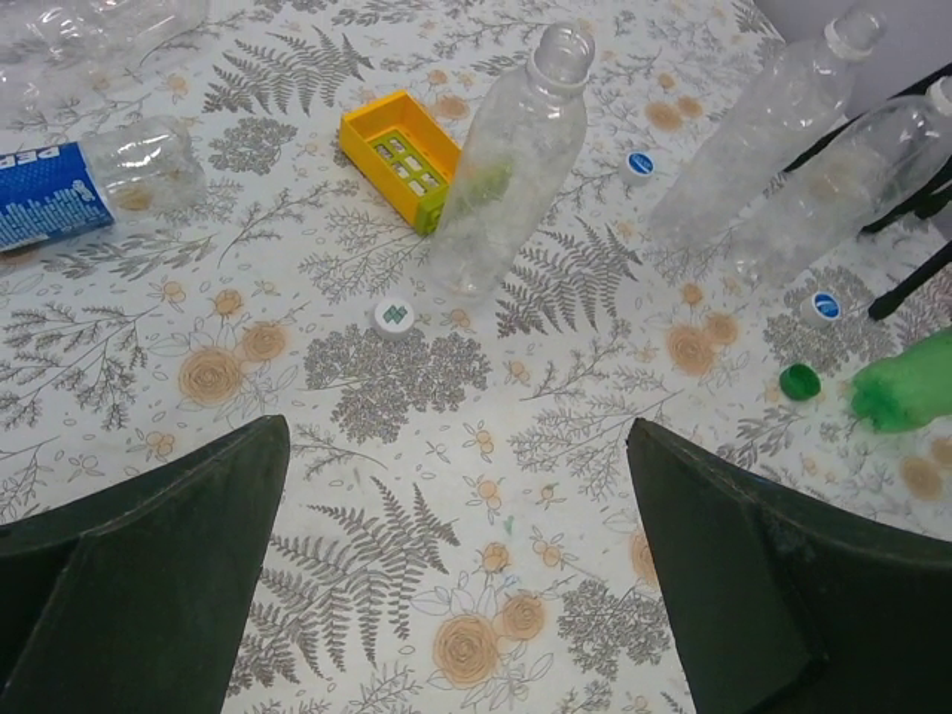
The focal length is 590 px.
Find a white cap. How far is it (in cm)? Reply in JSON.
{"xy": [391, 319], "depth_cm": 41.5}
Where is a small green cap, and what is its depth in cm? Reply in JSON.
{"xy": [798, 380], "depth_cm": 48.5}
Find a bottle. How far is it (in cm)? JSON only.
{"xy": [527, 133], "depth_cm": 30.5}
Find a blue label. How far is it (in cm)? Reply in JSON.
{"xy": [51, 200], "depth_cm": 35.3}
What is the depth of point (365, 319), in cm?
42.4
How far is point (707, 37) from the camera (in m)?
0.665
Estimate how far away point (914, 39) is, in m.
0.627
